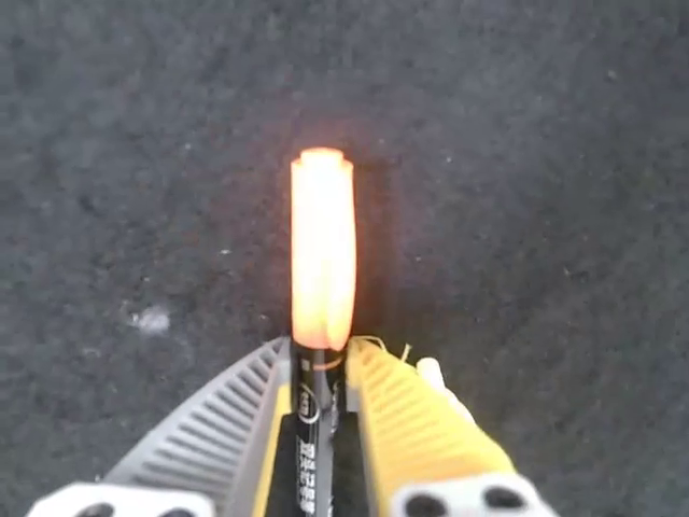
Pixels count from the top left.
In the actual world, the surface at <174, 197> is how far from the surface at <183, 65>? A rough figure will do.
Best guess: 4cm.
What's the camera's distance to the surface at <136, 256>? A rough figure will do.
About 15cm.
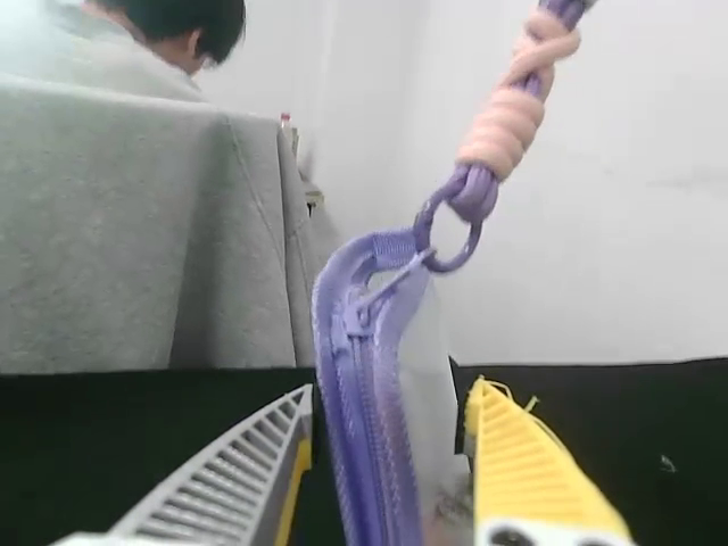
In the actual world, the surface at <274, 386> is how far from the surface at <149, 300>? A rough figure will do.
Best guess: 15cm.
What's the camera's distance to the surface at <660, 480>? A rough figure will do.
About 42cm.
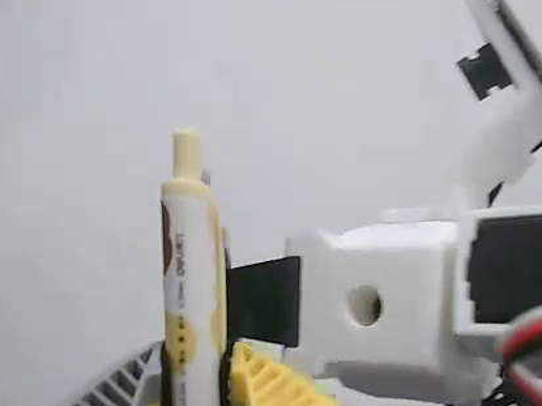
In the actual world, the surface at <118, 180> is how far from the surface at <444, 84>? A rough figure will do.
Best guess: 53cm.
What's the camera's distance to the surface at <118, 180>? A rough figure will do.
About 98cm.
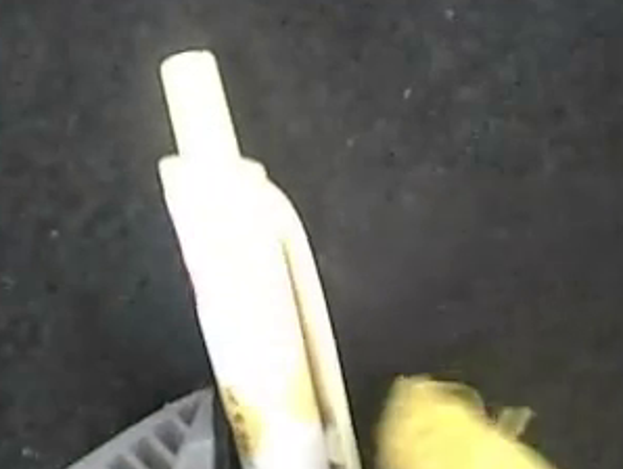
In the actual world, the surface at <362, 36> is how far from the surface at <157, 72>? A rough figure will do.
Best guess: 3cm.
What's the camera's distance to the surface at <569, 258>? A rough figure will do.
About 15cm.
